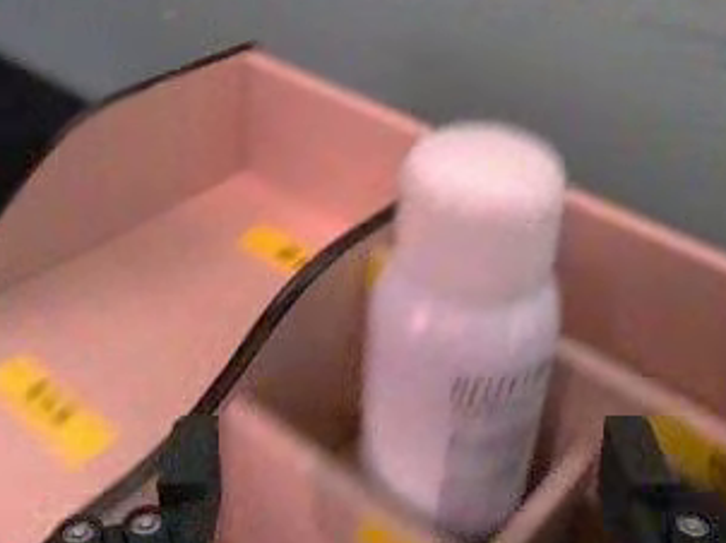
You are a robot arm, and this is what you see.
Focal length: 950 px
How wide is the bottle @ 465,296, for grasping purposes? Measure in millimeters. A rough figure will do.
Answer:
43 millimeters.
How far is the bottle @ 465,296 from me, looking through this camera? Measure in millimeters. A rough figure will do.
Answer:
203 millimeters.
